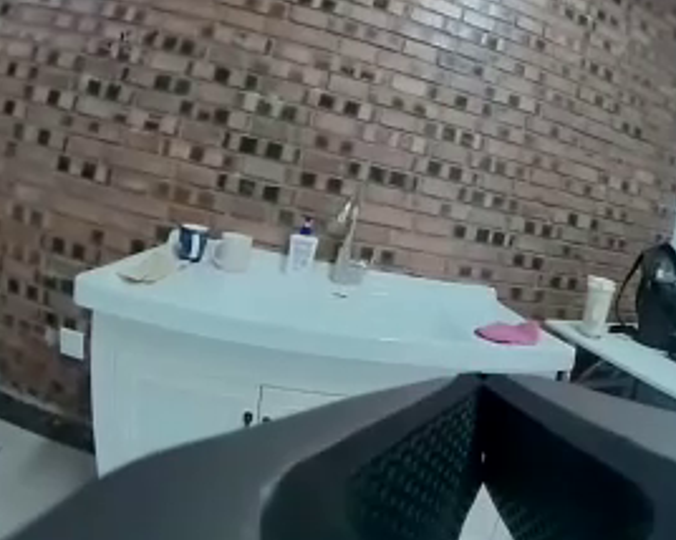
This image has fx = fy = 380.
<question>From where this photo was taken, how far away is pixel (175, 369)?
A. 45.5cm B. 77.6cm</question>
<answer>B. 77.6cm</answer>
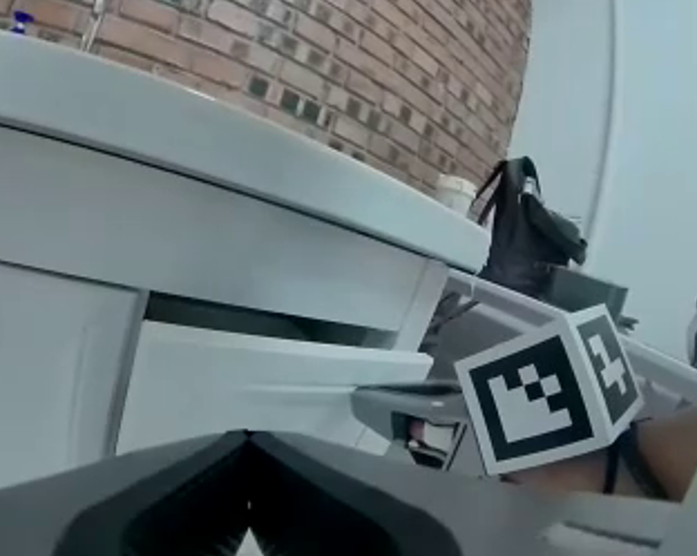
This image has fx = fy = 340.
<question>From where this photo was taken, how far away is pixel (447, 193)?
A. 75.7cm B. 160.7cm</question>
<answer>A. 75.7cm</answer>
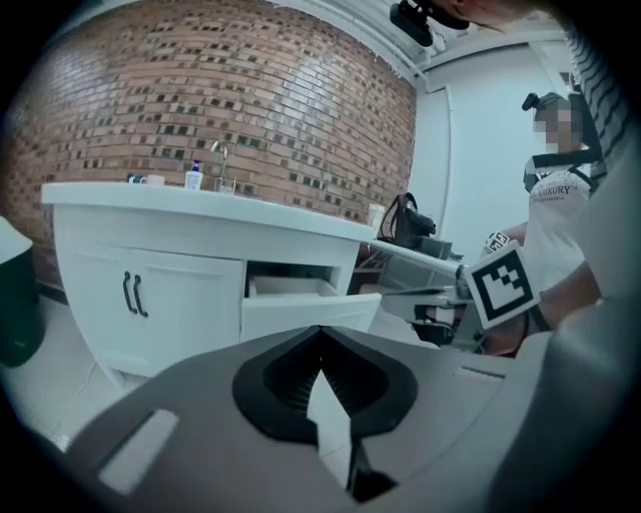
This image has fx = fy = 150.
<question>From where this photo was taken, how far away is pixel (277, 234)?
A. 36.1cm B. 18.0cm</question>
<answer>A. 36.1cm</answer>
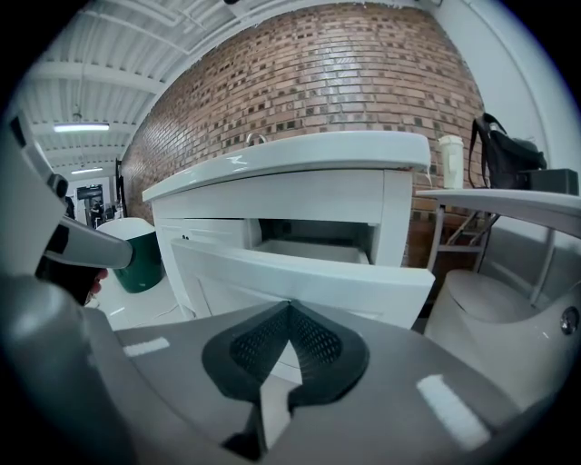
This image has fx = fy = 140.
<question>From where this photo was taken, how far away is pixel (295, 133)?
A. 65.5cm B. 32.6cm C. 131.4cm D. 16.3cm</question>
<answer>A. 65.5cm</answer>
